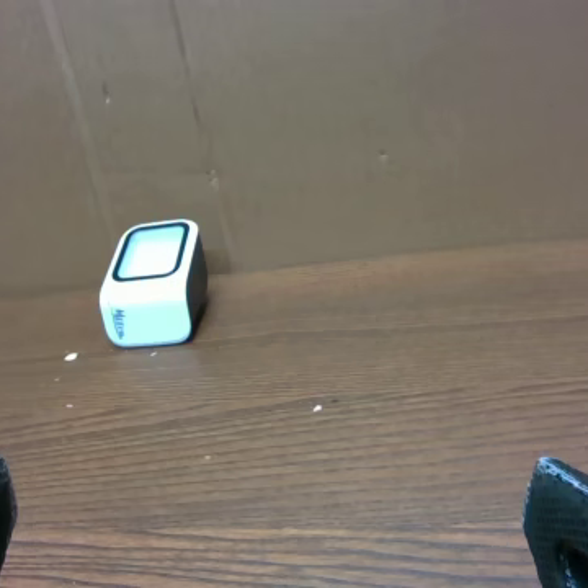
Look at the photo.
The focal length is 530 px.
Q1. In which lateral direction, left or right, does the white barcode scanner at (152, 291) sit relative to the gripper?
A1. Pretty sure it's left.

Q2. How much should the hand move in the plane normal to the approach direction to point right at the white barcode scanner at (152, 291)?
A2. It's 11.1cm left and 13.8cm down.

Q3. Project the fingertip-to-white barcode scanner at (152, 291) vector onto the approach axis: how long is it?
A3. Roughly 38.6cm ahead of the tips.

